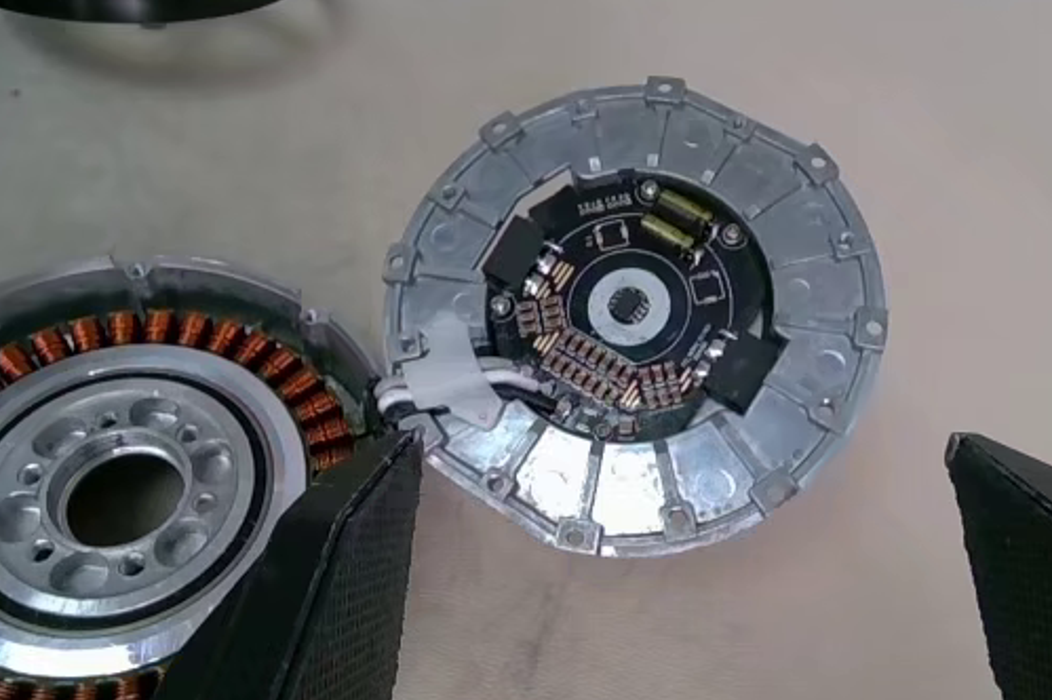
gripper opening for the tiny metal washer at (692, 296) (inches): 4
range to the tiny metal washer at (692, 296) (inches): 6
